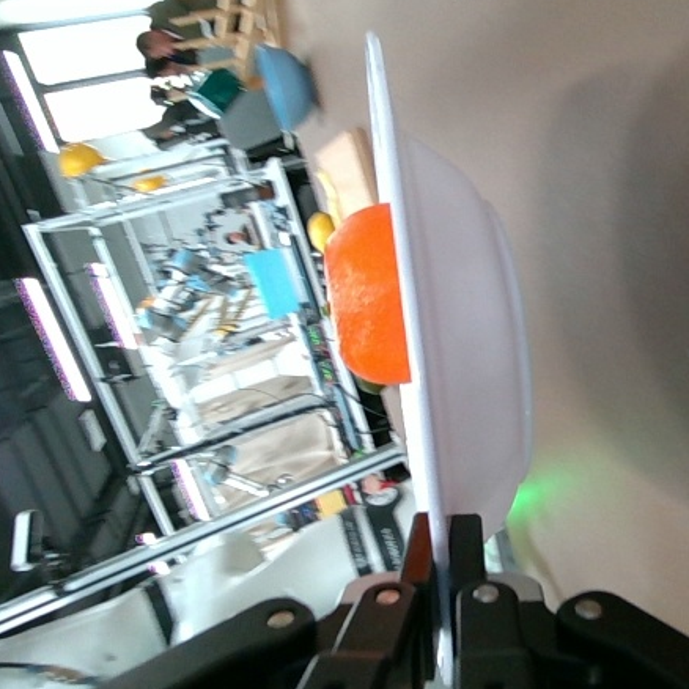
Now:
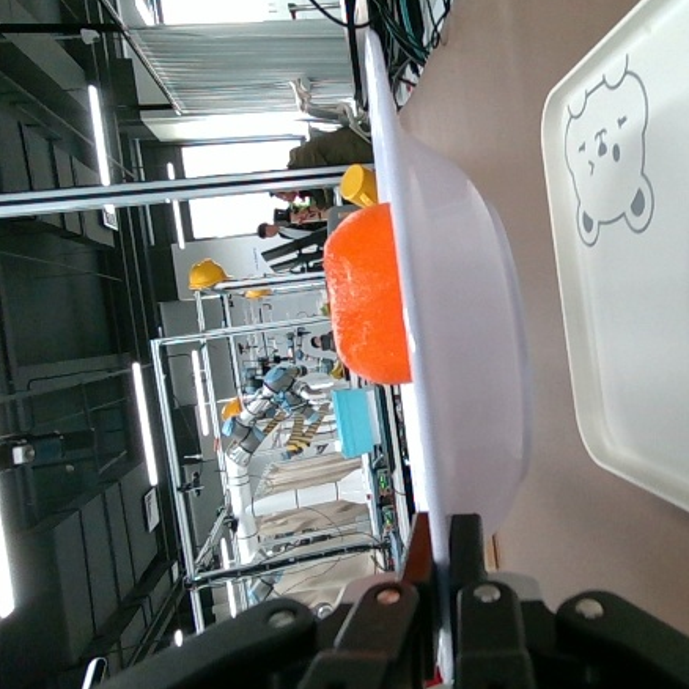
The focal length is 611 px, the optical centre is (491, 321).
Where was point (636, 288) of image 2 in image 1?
out of view
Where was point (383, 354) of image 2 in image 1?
moved
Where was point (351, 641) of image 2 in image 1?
on the gripper
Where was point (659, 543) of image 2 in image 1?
[537, 39]
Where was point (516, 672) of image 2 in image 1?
on the gripper
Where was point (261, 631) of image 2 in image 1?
on the gripper
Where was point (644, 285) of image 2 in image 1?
out of view
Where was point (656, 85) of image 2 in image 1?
out of view
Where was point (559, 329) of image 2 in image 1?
out of view
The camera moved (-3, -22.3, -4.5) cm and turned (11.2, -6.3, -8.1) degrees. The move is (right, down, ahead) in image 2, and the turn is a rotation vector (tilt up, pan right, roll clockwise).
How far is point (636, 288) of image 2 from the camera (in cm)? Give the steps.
Match in image 1: out of view, so can't triangulate
Depth by eye ≈ 37.2 cm
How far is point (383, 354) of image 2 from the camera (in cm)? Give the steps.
Match in image 1: it moved, so can't triangulate
Depth by eye ≈ 18.6 cm
